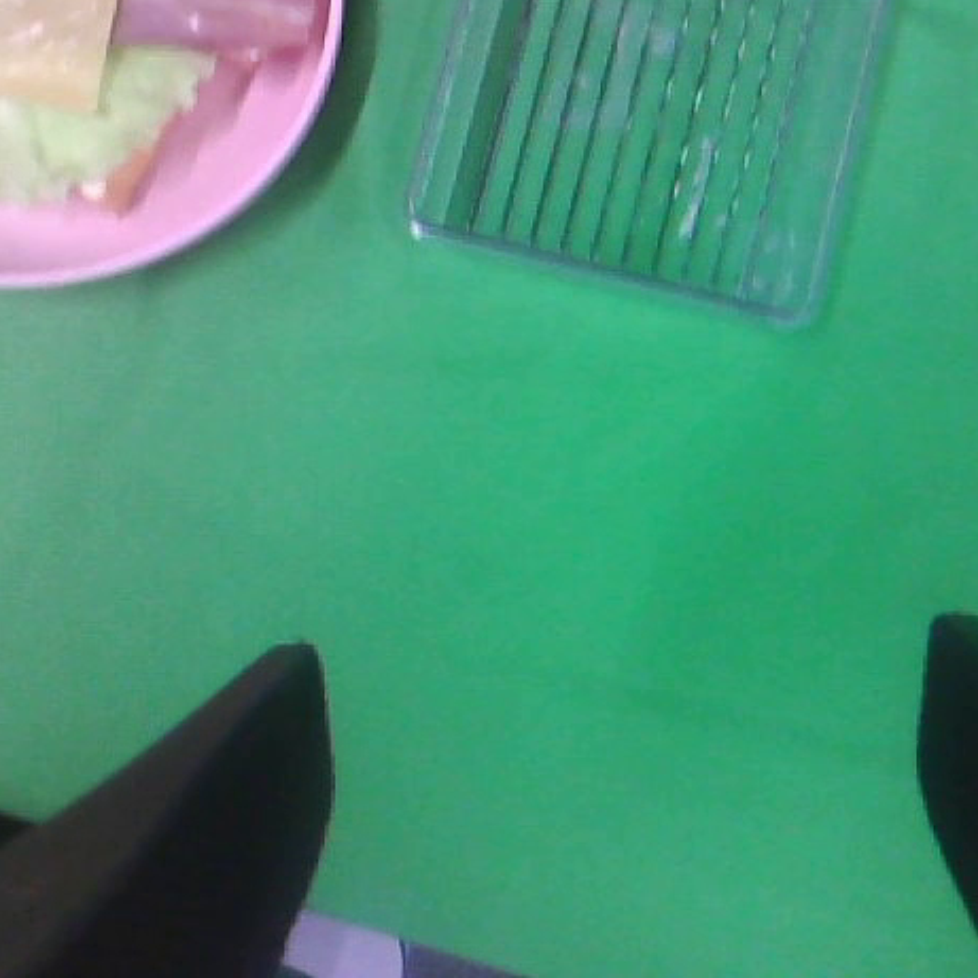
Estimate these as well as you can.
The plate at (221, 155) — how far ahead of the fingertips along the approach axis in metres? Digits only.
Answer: 0.27
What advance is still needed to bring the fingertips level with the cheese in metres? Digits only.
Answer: 0.26
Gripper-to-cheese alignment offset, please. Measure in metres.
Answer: left: 0.18, up: 0.07
